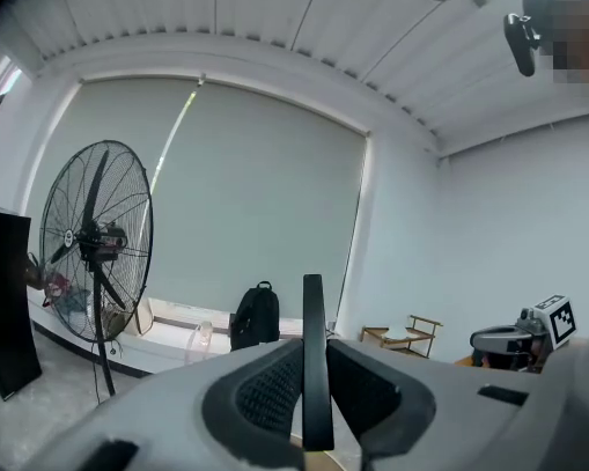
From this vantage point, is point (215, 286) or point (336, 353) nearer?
point (336, 353)

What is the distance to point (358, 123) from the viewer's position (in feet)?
5.331

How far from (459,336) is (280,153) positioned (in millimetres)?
2415

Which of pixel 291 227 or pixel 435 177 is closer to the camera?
pixel 291 227

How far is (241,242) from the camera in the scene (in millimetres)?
1318

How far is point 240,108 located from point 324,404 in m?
1.875

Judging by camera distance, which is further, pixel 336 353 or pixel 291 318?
pixel 291 318

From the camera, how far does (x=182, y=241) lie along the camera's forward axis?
1208 millimetres

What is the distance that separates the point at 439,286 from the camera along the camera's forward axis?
1.490 meters

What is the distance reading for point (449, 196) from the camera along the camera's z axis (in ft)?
5.315

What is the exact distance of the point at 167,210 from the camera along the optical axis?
1194 millimetres

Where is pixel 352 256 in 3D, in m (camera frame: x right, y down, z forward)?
(0.531, 0.188, 1.538)

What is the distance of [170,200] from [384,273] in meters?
1.859

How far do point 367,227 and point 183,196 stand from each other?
4.948 feet

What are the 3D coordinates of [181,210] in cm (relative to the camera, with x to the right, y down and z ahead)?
(-85.6, -20.4, 122.2)

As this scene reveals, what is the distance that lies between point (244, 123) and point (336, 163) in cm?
89.5

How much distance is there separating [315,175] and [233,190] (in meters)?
0.706

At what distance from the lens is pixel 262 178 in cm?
139.4

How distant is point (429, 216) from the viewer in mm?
1629

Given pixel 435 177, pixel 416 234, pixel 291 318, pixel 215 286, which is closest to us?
pixel 215 286

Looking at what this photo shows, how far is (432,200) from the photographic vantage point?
166.7 cm

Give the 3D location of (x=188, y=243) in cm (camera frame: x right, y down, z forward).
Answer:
(-79.6, 4.8, 121.8)

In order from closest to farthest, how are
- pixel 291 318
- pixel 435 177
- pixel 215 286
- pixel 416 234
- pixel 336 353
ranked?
pixel 336 353 < pixel 215 286 < pixel 291 318 < pixel 416 234 < pixel 435 177
